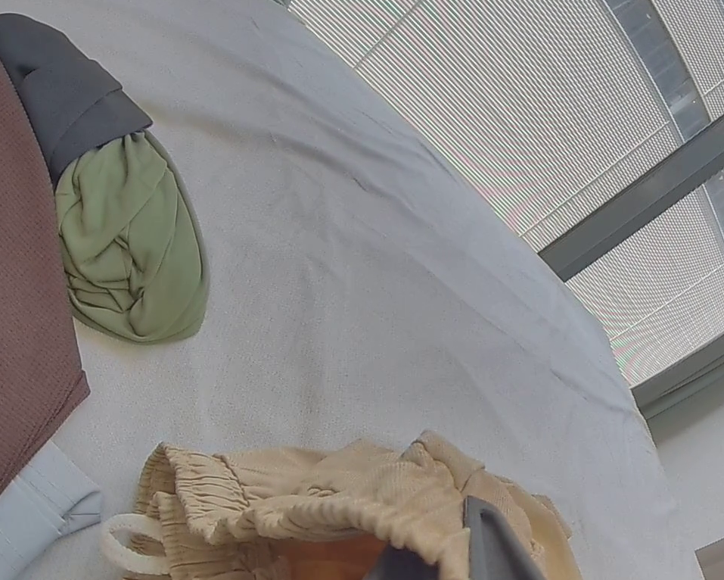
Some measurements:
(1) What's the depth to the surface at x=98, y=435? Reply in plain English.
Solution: 0.177 meters from the camera.
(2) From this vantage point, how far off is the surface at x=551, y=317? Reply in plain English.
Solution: Approximately 0.895 meters.
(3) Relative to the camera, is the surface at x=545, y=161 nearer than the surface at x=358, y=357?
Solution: No
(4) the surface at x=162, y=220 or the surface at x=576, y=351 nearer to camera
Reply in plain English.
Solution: the surface at x=162, y=220
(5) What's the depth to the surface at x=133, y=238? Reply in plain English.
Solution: It's 0.221 meters away.
